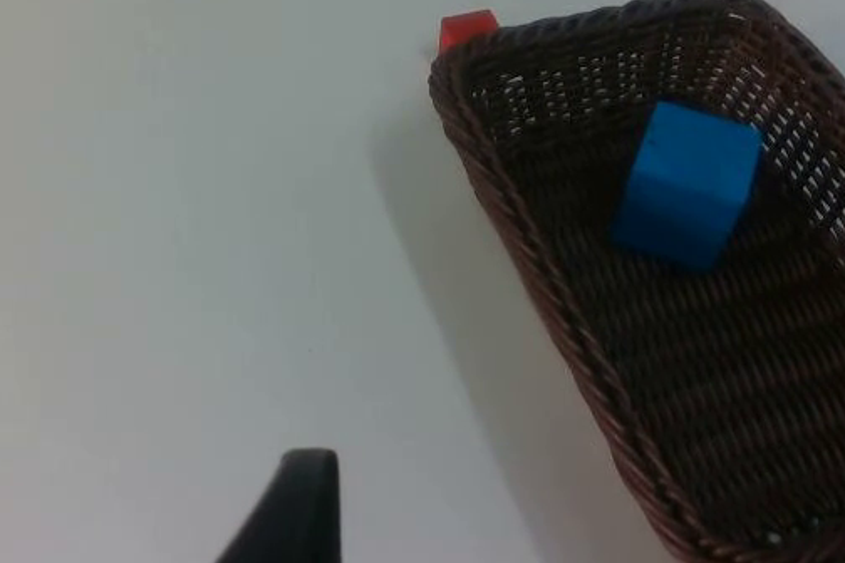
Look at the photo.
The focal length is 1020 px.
width across the small blue block	5.0 centimeters.
3D distance between the basket at (740, 384) and the small blue block at (694, 166)	9.8 centimeters.
